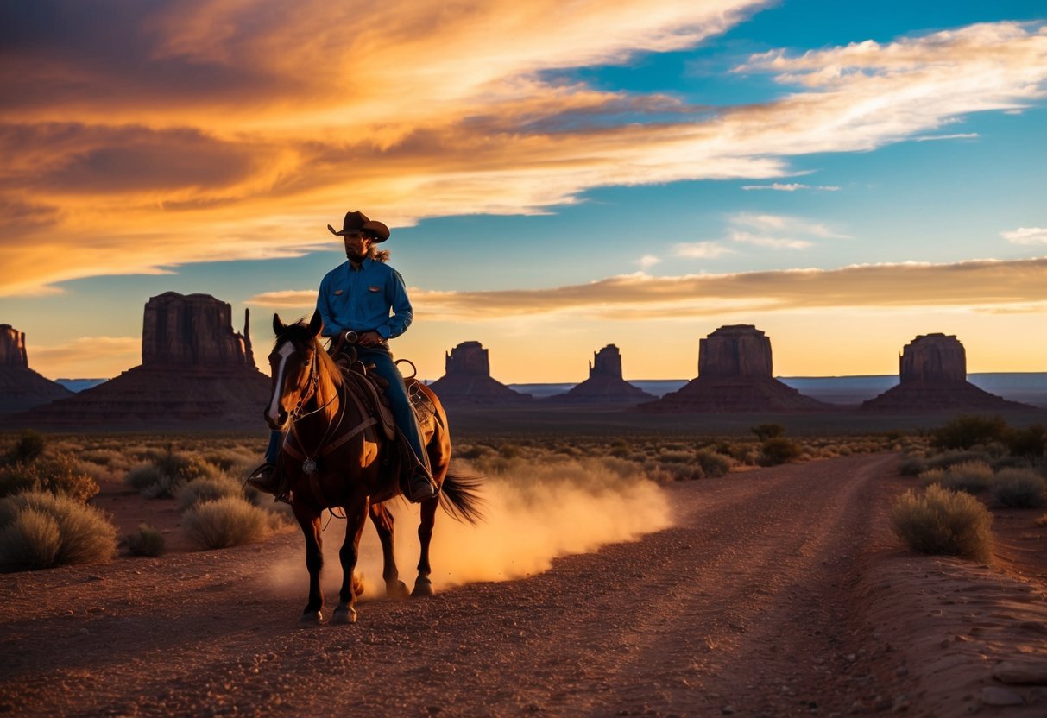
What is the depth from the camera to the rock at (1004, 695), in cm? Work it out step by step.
Opposite edges: (979, 696), (1024, 699)
Actual span across the view ~ 25.1 cm
Span in the image = sqrt((1024 - 979)**2 + (699 - 696)**2) = 45 px
Focal length ~ 920 px
Distance = focal length * actual span / span in the image = 920 * 25.1 / 45 = 513.2 cm
